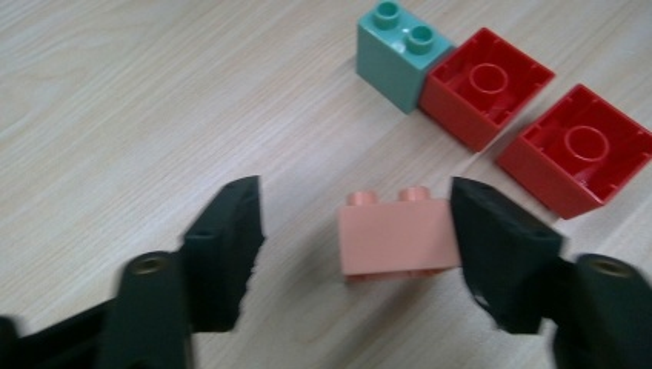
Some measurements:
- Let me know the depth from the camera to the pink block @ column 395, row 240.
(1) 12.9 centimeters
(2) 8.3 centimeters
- 2
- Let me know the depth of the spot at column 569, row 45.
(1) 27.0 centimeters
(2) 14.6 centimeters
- 2
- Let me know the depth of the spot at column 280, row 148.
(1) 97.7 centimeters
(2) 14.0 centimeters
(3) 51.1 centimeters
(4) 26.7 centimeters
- 2
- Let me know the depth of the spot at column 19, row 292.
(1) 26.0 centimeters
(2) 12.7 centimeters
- 2
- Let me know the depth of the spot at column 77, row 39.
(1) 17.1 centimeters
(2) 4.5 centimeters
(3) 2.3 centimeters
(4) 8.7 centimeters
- 1
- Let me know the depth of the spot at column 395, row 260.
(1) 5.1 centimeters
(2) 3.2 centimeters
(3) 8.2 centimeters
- 3
